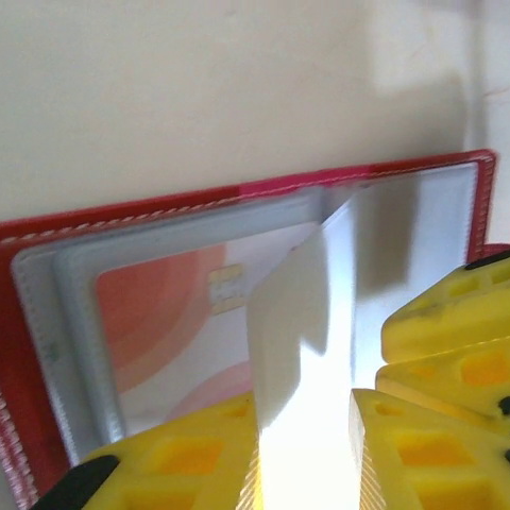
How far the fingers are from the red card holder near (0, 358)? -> Approx. 63 millimeters.
